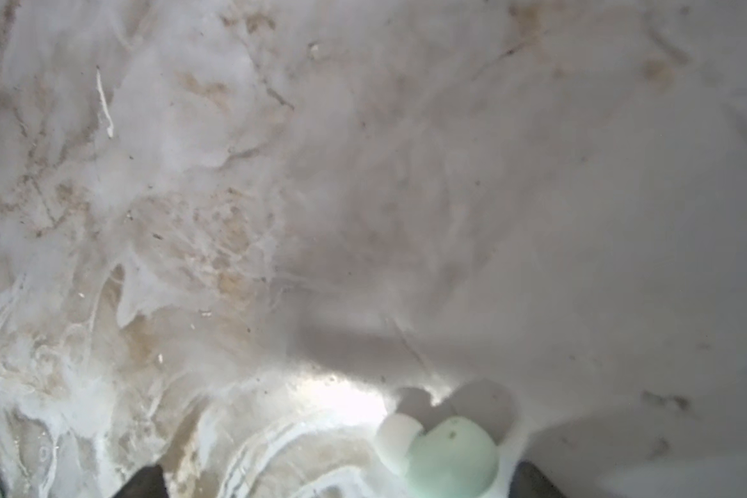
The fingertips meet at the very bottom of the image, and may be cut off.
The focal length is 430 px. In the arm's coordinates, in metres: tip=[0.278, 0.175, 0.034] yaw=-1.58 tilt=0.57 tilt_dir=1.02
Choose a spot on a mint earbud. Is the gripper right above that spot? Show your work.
Mint earbud: pixel (453, 471)
Spot straight below the gripper: (369, 437)
Gap right in the image ≈ 0.023 m
Gap up in the image ≈ 0.003 m
Image right, in the arm's axes = (cos(yaw), sin(yaw)) = (cos(-1.58), sin(-1.58)) = (-0.009, -1.000)
Image up, in the arm's axes = (-sin(yaw), cos(yaw)) = (1.000, -0.009)
Move = gap right · image right + gap up · image up = 0.023 · (-0.009, -1.000) + 0.003 · (1.000, -0.009) = (0.003, -0.023) m
Goal = tip + move = (0.278, 0.175) + (0.003, -0.023) = (0.281, 0.152) m
Distance to move = √(0.003² + (-0.023)²) = 0.023 m
Lined up (within 0.02 m)? 0.023 ≥ 0.02, so no
